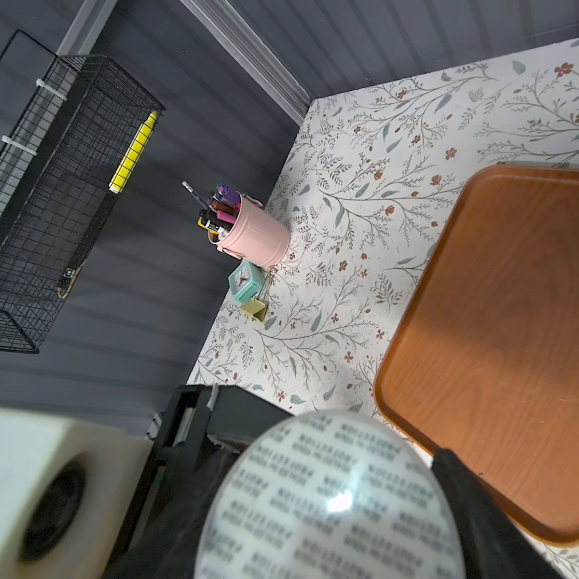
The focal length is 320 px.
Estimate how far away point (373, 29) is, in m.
0.508
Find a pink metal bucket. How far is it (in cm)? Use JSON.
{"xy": [256, 240], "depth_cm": 56.5}
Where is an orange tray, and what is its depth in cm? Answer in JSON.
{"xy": [546, 318], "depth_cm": 30.6}
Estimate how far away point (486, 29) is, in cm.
43.2
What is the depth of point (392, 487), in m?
0.068
